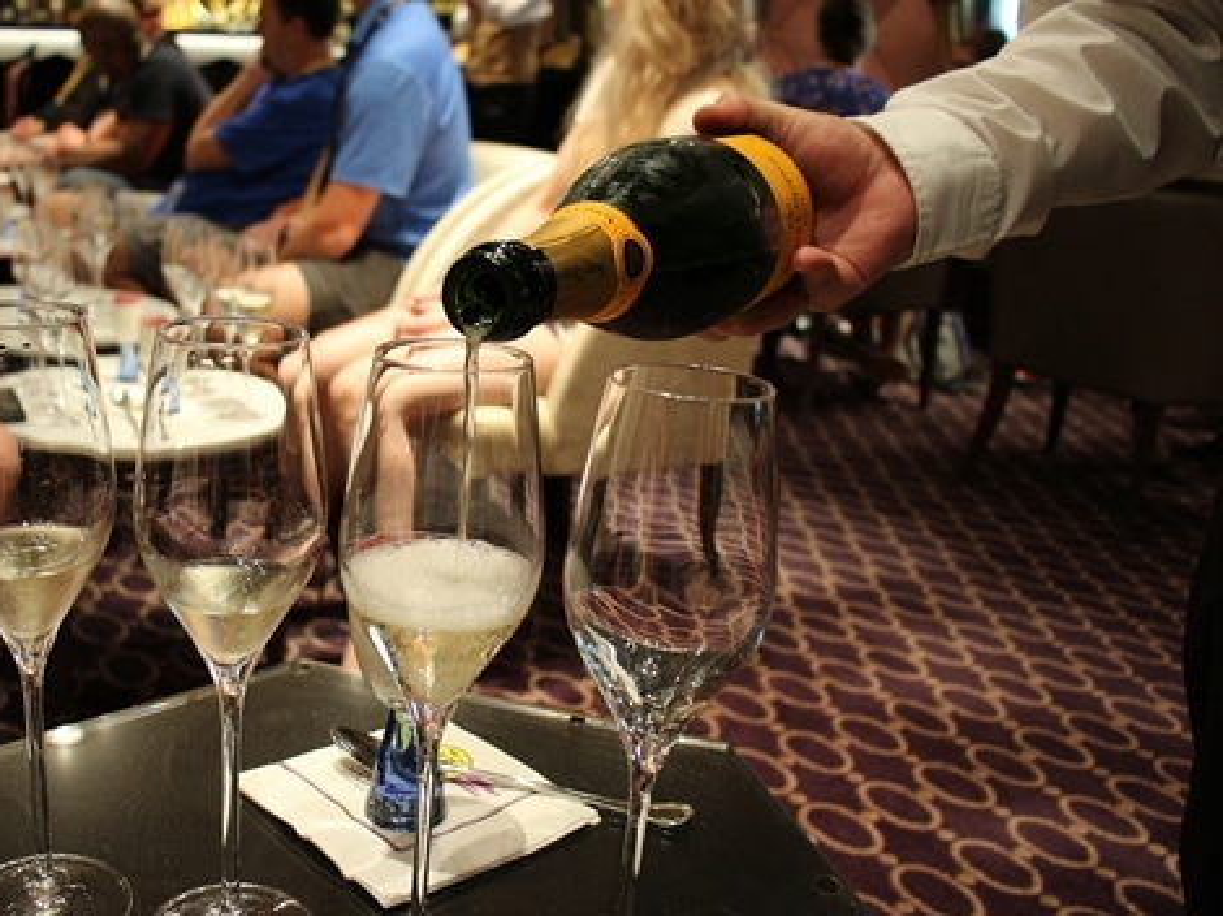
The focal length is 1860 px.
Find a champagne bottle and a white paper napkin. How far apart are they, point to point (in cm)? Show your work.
Champagne bottle: pixel (644, 243), depth ≈ 72.9 cm
White paper napkin: pixel (391, 854), depth ≈ 75.6 cm
Offset in the image plane ≈ 26.3 cm
Depth offset = 75.6 − 72.9 = 2.7 cm
Total distance = √(offset in the image plane² + depth offset²) = √(26.3² + 2.7²) = 26.4 cm
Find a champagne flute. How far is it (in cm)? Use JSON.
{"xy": [227, 597], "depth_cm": 64.5}
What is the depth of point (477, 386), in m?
0.606
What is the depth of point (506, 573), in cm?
63.2
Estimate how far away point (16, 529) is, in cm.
67.4
